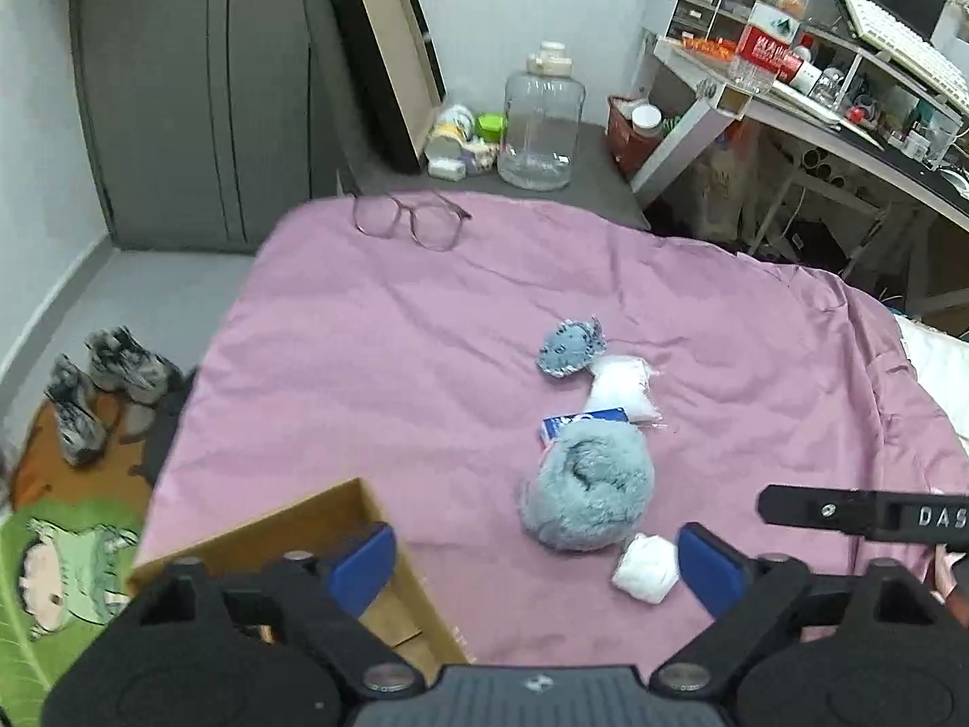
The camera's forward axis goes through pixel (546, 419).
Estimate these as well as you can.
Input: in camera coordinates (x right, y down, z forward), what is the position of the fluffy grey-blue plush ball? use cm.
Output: (3.3, 5.0, 33.0)
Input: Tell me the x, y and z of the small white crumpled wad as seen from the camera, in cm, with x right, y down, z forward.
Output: (7.5, 11.0, 32.8)
